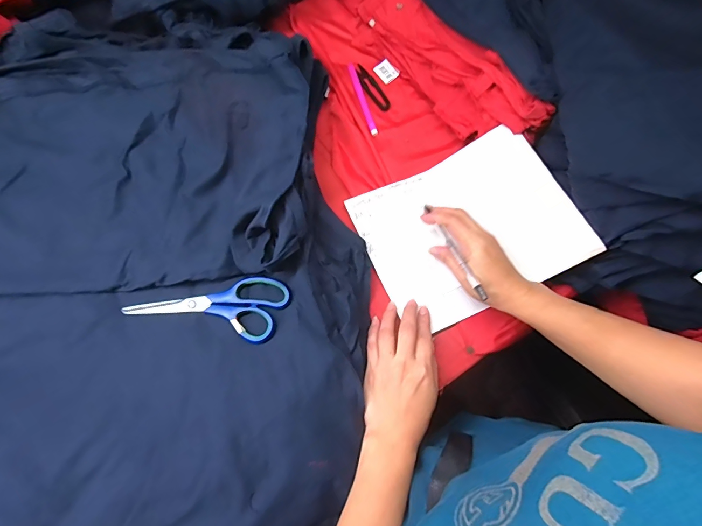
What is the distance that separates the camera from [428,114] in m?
0.556

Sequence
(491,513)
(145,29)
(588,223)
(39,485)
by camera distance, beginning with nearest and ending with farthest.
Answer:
1. (491,513)
2. (39,485)
3. (588,223)
4. (145,29)

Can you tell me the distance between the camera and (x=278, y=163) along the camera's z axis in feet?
1.395

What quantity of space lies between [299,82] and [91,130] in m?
0.256

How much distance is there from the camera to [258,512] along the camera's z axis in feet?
1.176

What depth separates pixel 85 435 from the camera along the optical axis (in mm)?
370

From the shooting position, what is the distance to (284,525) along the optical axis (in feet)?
1.204

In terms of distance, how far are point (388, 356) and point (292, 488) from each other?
0.513 feet

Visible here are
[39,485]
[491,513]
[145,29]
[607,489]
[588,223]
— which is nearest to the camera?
[607,489]

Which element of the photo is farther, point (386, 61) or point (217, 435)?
point (386, 61)

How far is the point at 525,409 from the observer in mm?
1073

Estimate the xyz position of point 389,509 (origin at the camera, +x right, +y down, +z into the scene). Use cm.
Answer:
(3.4, 21.7, 34.4)

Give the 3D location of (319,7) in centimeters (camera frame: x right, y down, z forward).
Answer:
(-5.1, -41.9, 62.1)

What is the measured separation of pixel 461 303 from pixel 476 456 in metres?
0.169

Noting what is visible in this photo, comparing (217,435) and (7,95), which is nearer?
(217,435)

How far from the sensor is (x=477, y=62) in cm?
49.2

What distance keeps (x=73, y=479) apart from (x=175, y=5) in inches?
22.04

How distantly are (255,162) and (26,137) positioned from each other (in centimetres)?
28.3

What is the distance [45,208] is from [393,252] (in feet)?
1.362

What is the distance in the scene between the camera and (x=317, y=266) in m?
0.417

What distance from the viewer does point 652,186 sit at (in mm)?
390

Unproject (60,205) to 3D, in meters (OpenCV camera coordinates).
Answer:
(-0.341, -0.068, 0.451)
